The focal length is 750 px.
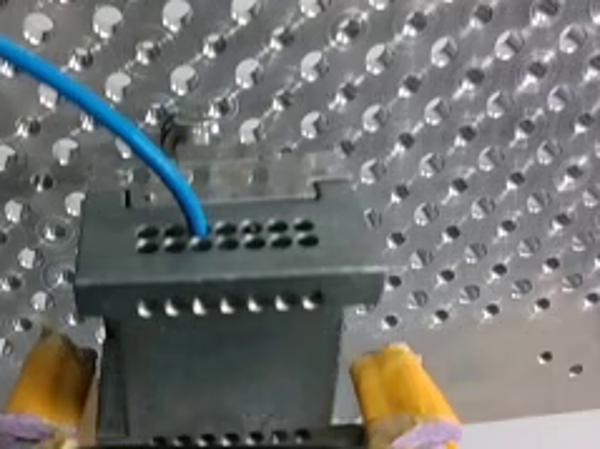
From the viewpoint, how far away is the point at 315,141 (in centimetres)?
25.2

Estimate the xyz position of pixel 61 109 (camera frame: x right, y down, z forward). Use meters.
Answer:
(-0.074, -0.036, 0.229)

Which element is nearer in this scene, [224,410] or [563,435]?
[224,410]

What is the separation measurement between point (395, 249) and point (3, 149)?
14.2cm

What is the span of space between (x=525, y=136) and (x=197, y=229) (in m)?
0.182

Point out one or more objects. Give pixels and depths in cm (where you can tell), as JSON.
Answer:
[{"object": "blue cable", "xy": [64, 84]}, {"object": "grey connector", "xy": [219, 254], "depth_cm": 10.6}]

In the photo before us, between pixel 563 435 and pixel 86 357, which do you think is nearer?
pixel 86 357

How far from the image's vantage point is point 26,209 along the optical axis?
9.66 inches

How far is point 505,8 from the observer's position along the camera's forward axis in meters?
0.239

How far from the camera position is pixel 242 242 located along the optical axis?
0.367 feet

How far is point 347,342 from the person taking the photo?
0.306 meters

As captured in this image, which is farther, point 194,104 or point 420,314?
point 420,314

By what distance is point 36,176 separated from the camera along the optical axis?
240 mm

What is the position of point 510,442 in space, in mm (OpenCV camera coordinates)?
(106, 111, 395)

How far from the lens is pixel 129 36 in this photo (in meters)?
0.220

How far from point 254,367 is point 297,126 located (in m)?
0.147

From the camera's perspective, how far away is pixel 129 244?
10.5 centimetres

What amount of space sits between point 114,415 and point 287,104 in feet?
0.486
